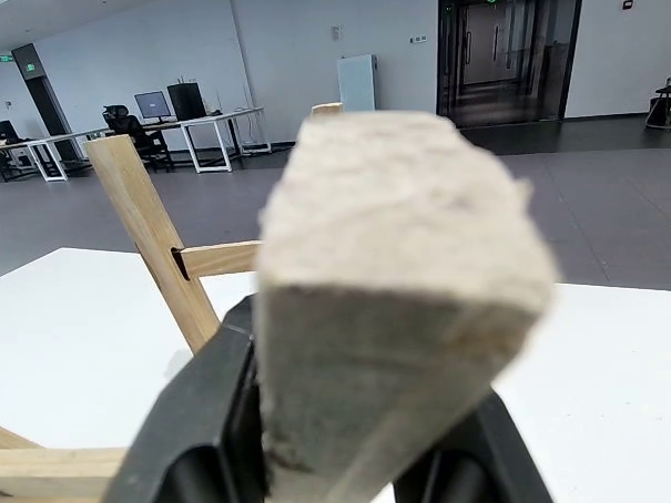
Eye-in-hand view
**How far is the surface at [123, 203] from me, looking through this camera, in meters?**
Maybe 0.213 meters.

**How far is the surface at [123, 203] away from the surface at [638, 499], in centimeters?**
They're about 33.9 centimeters apart.

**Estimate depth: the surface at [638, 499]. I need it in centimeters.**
The surface at [638, 499] sits about 16.7 centimeters away.

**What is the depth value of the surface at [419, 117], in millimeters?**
Maybe 70 millimeters.

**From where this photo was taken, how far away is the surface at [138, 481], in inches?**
It's roughly 1.9 inches from the lens.

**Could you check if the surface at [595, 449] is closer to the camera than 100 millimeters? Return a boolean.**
false

